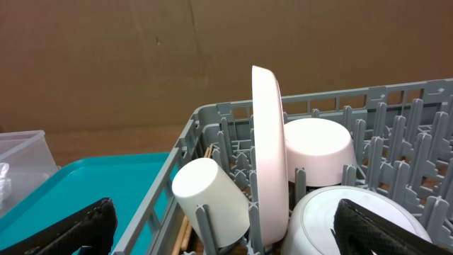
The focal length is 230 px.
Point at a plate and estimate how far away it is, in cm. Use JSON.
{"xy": [267, 112], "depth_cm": 17.1}
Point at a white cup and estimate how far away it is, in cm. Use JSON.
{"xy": [203, 185], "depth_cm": 23.6}
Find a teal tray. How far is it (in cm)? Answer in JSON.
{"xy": [117, 177], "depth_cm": 46.3}
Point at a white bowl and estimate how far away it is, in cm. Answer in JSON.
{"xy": [308, 239], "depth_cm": 17.1}
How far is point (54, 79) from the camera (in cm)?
66.1
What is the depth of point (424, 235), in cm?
16.3
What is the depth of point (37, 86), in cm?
68.0
